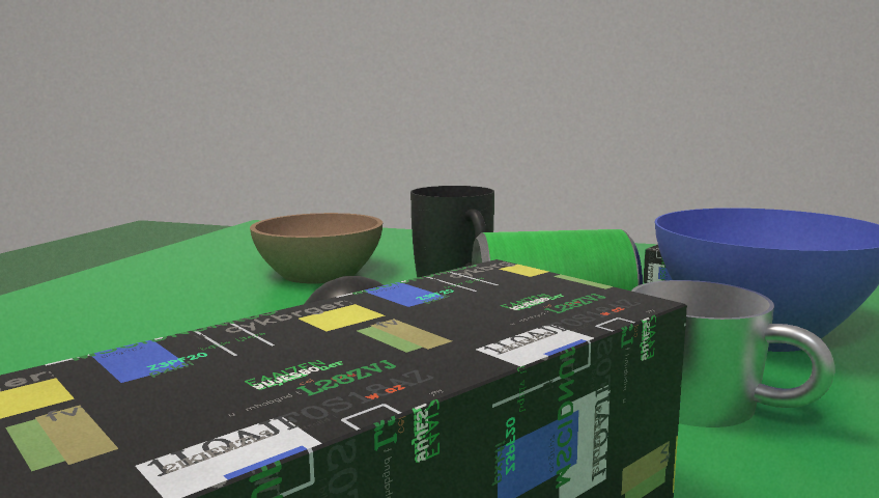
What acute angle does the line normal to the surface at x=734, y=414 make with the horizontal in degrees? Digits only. 6
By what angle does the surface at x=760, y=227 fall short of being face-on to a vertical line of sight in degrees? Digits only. 74
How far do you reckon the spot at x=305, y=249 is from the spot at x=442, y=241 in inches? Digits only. 4.7
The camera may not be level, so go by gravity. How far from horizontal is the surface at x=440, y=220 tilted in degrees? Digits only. 89
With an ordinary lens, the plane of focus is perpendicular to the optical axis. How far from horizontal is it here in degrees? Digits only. 77
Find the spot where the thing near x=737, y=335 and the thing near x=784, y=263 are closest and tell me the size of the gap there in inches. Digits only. 1.1
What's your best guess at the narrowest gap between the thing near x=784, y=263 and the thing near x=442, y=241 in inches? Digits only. 5.4
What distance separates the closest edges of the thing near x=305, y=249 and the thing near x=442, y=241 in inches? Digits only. 1.3
